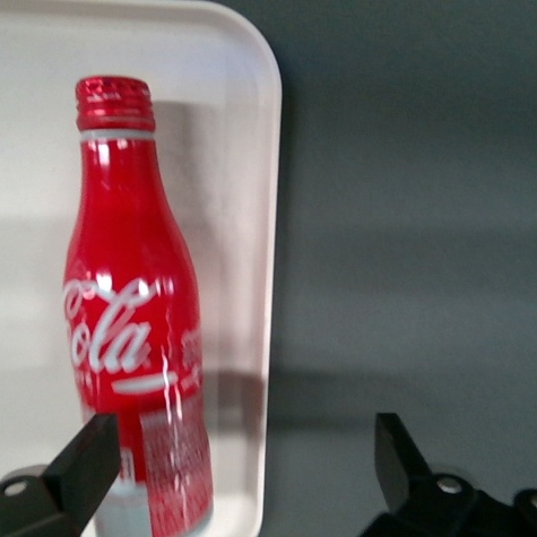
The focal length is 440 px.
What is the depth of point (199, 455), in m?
0.164
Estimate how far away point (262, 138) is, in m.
0.194
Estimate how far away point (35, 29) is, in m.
0.183
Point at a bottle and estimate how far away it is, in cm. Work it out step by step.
Pixel: (130, 283)
Edges: (66, 314), (198, 303)
Size in the image = sqrt((198 - 66)**2 + (314 - 303)**2) = 132 px
True size ~ 4.5 cm
Distance from the camera = focal length * true size / size in the image = 440 * 4.5 / 132 = 15.0 cm
